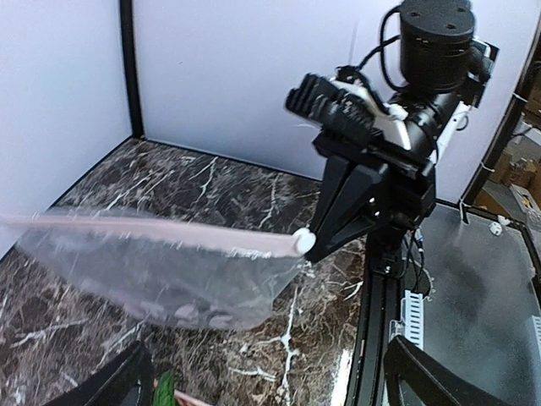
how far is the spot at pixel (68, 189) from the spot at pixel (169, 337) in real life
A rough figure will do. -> roughly 497 millimetres
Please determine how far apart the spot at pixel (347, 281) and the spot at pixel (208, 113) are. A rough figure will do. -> roughly 567 millimetres
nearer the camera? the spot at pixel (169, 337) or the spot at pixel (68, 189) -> the spot at pixel (169, 337)
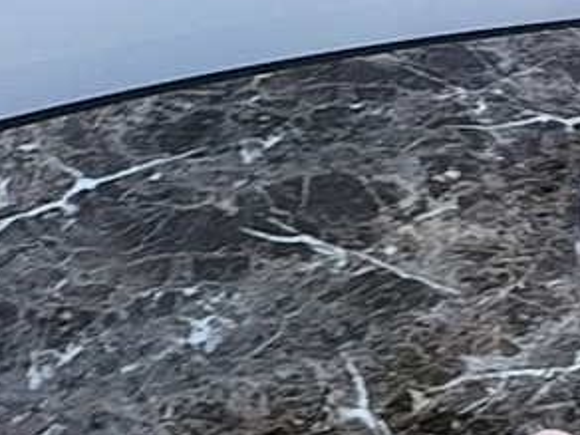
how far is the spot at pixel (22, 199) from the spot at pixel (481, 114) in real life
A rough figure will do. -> roughly 427 millimetres
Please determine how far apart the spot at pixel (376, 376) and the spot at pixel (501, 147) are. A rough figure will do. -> roughly 277 millimetres
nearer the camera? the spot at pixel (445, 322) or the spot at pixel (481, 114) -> the spot at pixel (445, 322)
